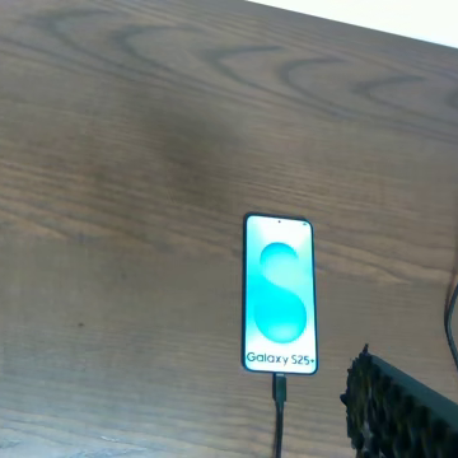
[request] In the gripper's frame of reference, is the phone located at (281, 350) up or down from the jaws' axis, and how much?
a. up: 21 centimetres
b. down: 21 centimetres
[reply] b. down: 21 centimetres
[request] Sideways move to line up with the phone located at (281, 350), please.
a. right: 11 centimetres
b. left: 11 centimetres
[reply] a. right: 11 centimetres
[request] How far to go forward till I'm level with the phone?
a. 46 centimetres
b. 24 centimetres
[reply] b. 24 centimetres
